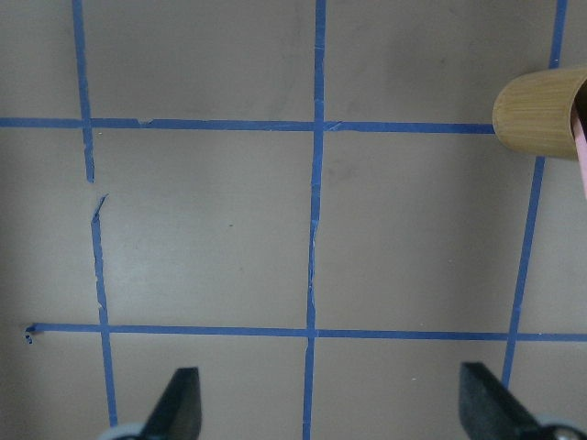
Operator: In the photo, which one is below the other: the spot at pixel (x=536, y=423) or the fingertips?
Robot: The spot at pixel (x=536, y=423).
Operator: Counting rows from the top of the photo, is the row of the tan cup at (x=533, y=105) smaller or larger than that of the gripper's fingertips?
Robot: Smaller.
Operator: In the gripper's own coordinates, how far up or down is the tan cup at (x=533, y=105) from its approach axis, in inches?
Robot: Up: 5.2in.
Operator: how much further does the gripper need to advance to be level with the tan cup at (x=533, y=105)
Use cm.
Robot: 22.4cm.
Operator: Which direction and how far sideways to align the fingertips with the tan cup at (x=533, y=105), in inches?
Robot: Right: 7.6in.
